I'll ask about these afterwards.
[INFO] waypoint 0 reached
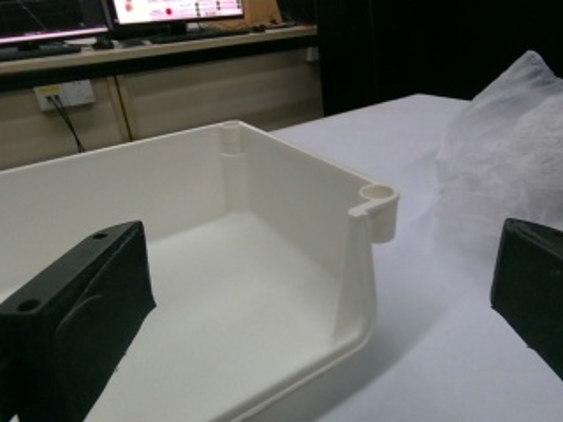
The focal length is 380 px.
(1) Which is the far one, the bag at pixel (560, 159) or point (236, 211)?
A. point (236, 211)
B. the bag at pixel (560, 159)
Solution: A. point (236, 211)
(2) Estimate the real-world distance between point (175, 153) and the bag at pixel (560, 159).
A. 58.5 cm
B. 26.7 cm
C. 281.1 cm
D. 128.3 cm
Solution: B. 26.7 cm
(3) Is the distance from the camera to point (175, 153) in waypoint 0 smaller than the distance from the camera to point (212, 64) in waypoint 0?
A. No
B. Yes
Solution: B. Yes
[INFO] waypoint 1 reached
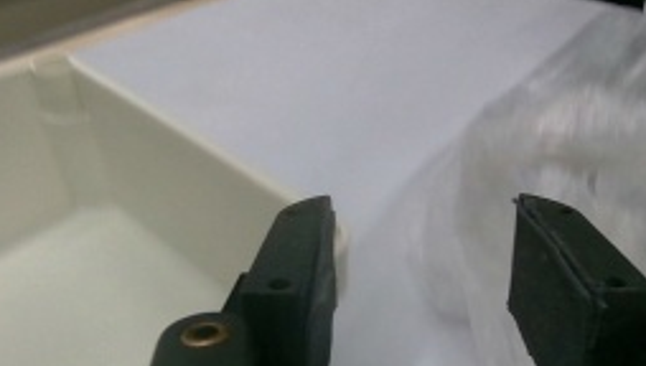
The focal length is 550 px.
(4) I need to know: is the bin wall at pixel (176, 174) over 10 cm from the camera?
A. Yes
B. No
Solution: A. Yes
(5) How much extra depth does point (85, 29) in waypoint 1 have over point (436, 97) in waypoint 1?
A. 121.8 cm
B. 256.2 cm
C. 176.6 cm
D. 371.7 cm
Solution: A. 121.8 cm
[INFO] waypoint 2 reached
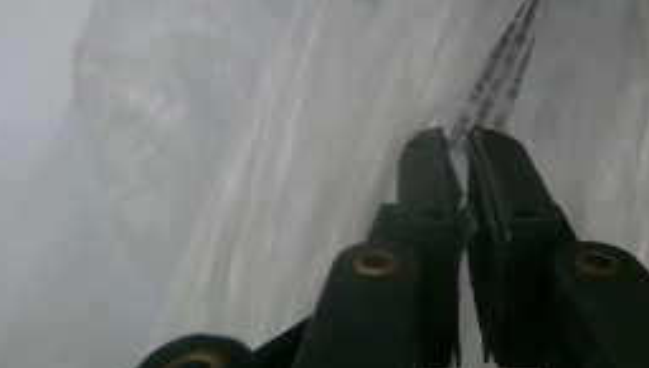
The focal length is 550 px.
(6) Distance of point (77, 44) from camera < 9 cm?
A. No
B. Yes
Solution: A. No
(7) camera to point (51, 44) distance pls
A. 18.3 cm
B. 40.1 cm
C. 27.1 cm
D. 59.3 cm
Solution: A. 18.3 cm
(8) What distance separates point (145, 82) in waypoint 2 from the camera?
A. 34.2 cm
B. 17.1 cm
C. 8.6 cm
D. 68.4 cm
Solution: B. 17.1 cm
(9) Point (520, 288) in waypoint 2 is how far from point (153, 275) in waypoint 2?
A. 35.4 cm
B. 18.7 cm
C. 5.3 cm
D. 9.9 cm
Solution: D. 9.9 cm
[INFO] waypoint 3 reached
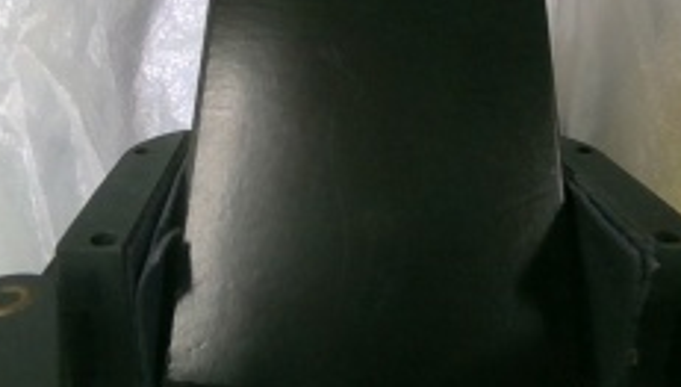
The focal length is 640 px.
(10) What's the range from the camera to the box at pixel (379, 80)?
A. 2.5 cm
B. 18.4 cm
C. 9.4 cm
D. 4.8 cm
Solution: C. 9.4 cm
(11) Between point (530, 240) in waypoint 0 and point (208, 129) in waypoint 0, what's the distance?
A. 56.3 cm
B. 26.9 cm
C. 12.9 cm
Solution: B. 26.9 cm
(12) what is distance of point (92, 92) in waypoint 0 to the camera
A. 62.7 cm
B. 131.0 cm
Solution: B. 131.0 cm
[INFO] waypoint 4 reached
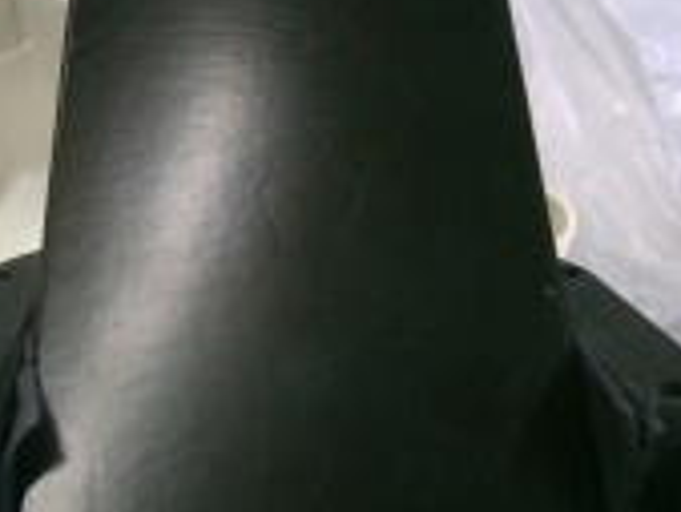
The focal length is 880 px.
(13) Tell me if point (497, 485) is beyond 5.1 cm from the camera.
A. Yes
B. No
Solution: A. Yes
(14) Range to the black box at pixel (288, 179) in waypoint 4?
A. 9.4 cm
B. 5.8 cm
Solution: A. 9.4 cm
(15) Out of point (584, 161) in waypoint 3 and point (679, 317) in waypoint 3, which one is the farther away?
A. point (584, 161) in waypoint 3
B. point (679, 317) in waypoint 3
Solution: A. point (584, 161) in waypoint 3
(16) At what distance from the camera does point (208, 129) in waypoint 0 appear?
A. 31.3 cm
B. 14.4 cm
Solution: A. 31.3 cm
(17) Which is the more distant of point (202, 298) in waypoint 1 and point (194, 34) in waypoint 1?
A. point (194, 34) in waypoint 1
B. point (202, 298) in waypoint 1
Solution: A. point (194, 34) in waypoint 1
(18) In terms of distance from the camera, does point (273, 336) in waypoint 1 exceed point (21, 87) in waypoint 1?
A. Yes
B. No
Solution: B. No
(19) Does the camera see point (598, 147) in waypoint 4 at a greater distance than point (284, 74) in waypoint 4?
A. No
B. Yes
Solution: B. Yes
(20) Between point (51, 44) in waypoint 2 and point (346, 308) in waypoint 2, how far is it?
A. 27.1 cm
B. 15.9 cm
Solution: B. 15.9 cm
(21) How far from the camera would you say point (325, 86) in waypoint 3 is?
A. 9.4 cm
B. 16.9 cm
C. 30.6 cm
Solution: A. 9.4 cm
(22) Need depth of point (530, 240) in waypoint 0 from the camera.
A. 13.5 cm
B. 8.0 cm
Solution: B. 8.0 cm
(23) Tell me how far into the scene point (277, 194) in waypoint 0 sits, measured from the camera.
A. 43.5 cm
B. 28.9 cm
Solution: B. 28.9 cm
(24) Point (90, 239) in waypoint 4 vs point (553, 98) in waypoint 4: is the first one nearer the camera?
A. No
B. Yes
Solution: B. Yes
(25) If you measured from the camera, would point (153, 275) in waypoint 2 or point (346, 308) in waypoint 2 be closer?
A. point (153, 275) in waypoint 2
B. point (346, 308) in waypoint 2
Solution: B. point (346, 308) in waypoint 2
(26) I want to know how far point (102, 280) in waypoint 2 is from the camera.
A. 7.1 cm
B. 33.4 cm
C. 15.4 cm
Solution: C. 15.4 cm
